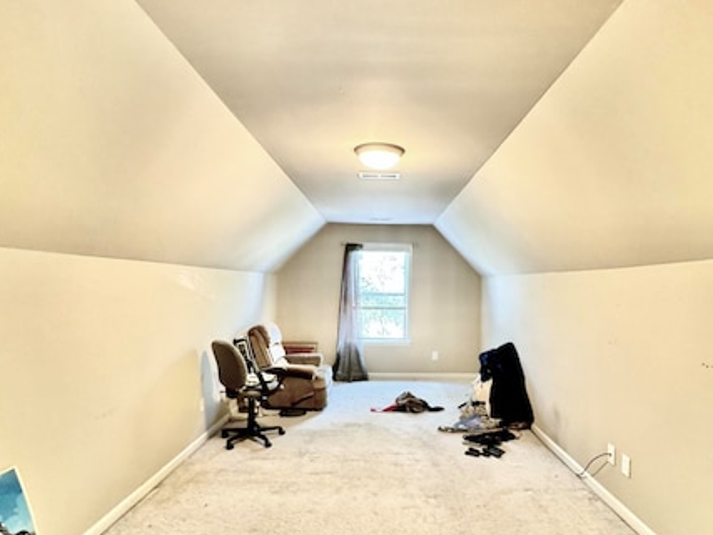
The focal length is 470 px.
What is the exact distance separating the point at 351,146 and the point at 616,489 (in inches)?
109

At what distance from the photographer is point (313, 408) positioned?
5.26 m

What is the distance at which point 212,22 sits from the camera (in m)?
1.82

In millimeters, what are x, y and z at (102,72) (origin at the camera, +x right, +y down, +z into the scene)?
(-883, -679, 1786)

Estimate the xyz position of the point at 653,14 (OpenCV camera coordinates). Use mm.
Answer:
(930, -785, 1446)

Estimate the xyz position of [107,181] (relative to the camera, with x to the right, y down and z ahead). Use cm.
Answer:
(-111, -38, 227)

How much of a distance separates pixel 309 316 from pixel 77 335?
482cm

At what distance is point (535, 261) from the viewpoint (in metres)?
4.21

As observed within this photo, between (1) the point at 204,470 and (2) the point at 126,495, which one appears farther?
(1) the point at 204,470

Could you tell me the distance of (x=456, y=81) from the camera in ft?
7.27

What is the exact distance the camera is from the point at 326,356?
7207 millimetres

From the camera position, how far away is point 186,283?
3.99 metres

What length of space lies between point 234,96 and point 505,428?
370cm

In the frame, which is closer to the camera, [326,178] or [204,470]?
[204,470]

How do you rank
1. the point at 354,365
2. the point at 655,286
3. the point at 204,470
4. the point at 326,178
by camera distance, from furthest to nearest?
the point at 354,365 → the point at 326,178 → the point at 204,470 → the point at 655,286

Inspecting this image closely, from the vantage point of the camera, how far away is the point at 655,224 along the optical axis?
2.17m

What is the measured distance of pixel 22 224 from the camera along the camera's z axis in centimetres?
204

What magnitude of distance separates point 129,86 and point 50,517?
1961 millimetres

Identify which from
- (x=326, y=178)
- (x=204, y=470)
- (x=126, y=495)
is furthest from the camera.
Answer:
(x=326, y=178)

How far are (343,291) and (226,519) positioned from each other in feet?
14.8

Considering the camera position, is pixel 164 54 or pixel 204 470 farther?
pixel 204 470

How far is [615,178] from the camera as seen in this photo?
2.20 meters

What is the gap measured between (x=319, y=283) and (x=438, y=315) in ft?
6.14
